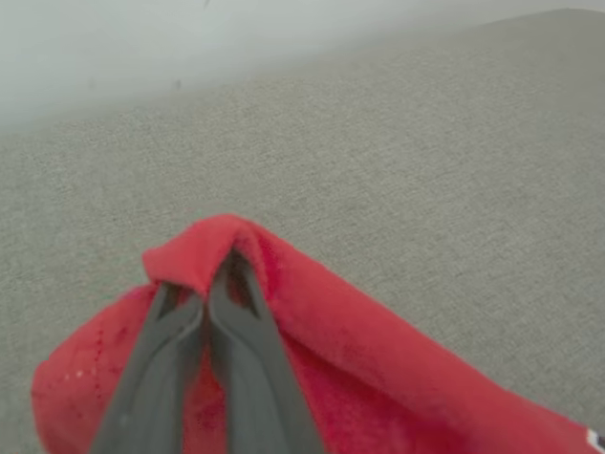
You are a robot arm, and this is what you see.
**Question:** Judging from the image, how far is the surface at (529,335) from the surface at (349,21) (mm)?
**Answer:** 404 millimetres

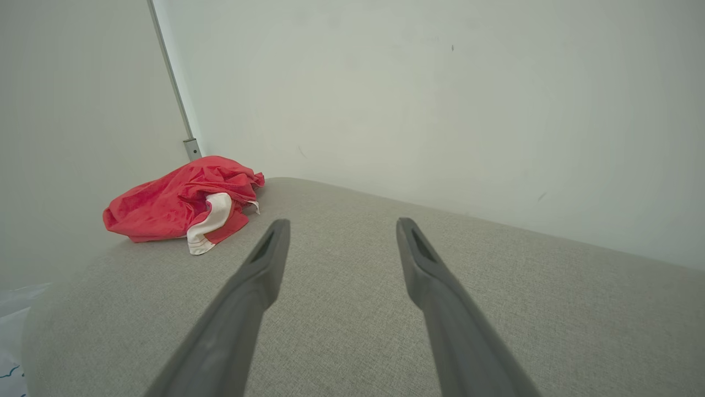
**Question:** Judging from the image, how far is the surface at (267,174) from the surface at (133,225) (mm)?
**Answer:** 492 millimetres

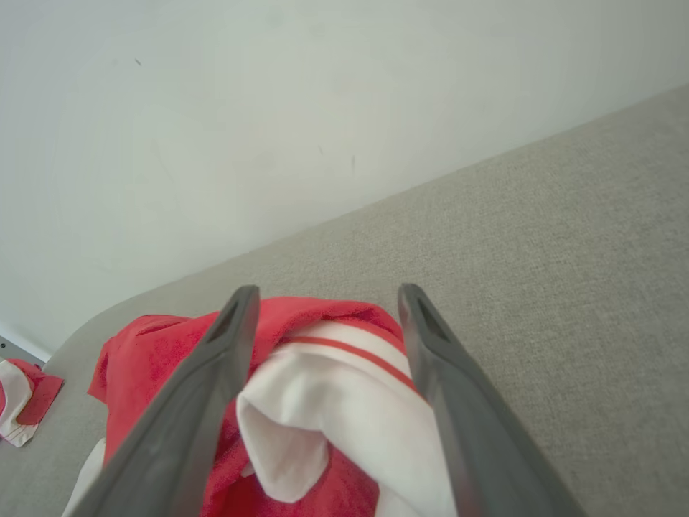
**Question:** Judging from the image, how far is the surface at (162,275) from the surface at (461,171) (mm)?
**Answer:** 583 millimetres

